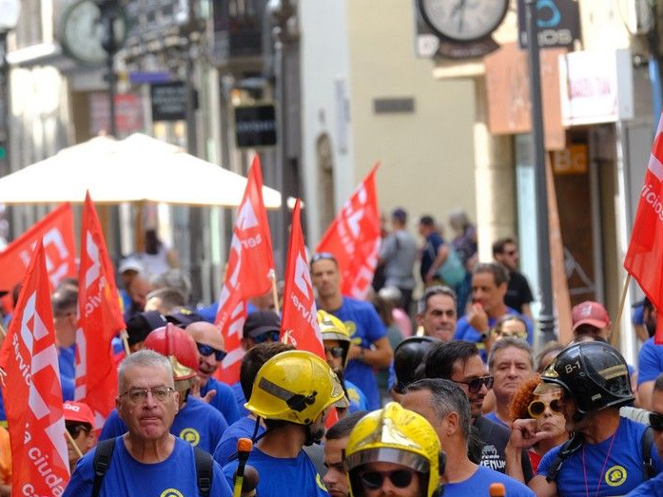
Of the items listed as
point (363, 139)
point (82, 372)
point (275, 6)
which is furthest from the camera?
point (363, 139)

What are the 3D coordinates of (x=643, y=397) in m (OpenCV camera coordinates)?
(1.48, 0.71, 18.63)

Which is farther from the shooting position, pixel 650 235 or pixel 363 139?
pixel 363 139

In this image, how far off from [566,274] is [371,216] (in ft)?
43.1

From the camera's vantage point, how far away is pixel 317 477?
13.7 m

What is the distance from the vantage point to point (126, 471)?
44.1 feet

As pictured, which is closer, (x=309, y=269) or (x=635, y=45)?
(x=309, y=269)

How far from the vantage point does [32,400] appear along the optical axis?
16.3 meters

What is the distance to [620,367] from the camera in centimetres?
1358

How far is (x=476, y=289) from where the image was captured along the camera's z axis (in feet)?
79.6

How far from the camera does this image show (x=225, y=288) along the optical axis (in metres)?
23.5

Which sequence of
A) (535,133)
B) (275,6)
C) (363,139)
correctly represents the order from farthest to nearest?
(363,139)
(275,6)
(535,133)

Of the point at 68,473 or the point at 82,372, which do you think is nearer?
the point at 68,473

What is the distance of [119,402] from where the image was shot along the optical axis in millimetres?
13675

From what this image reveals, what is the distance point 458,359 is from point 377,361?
7422 mm

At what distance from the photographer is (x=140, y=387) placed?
13.5 metres

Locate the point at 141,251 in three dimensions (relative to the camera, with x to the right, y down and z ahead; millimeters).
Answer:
(-2147, 32, 44221)

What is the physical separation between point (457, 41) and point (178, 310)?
1695 cm

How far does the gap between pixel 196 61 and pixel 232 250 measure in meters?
40.4

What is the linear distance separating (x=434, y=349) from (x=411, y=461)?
19.6ft

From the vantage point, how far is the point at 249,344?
69.2 ft

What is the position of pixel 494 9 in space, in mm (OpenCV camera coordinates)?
(1616, -2372, 38938)

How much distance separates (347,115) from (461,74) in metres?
8.70
